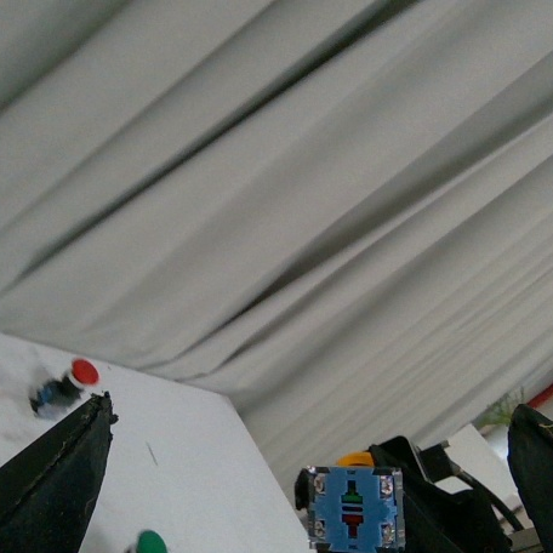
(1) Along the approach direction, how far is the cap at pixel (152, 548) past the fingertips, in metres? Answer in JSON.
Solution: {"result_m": 0.189}
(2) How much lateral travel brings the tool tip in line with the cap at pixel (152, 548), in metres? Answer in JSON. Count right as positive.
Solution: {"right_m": -0.109}
